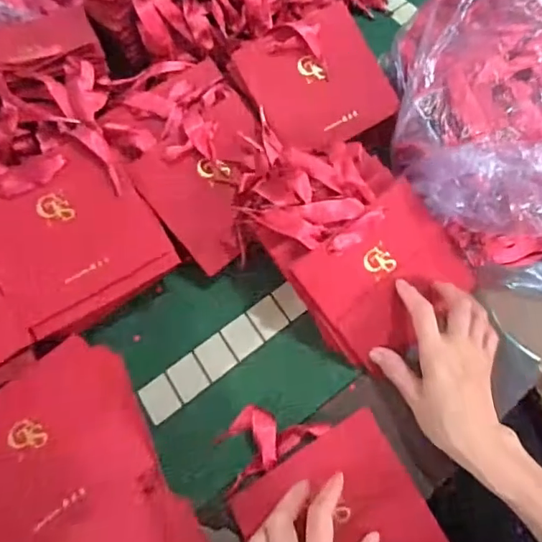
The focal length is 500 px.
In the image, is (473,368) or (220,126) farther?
(220,126)

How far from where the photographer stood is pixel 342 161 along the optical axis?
469mm

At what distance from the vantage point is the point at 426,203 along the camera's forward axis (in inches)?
18.44

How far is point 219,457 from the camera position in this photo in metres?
0.501

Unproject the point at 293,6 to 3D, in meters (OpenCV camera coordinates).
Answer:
(0.027, -0.323, 0.578)

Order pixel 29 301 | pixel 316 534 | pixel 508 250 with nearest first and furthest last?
pixel 316 534, pixel 508 250, pixel 29 301

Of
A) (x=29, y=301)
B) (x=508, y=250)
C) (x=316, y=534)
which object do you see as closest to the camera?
(x=316, y=534)

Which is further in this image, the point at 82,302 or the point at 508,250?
the point at 82,302

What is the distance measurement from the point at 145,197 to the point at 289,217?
0.152 metres

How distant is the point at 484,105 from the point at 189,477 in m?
0.436

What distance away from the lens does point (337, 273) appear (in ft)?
1.513

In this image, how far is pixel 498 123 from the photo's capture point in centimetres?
43.7

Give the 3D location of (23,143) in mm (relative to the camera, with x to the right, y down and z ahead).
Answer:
(-255, -142, 579)

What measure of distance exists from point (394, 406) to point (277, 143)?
0.938ft

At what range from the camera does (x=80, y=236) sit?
52.1 cm

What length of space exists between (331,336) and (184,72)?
33.0 cm

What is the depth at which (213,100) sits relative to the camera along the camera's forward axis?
53.8cm

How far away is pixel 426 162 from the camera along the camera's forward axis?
1.533 ft

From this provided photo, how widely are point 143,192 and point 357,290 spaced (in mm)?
234

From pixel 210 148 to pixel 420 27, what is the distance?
0.271 m

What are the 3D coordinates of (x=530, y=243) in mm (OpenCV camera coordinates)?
(255, -27, 458)

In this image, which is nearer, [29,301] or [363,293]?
[363,293]

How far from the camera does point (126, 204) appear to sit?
52.1 centimetres
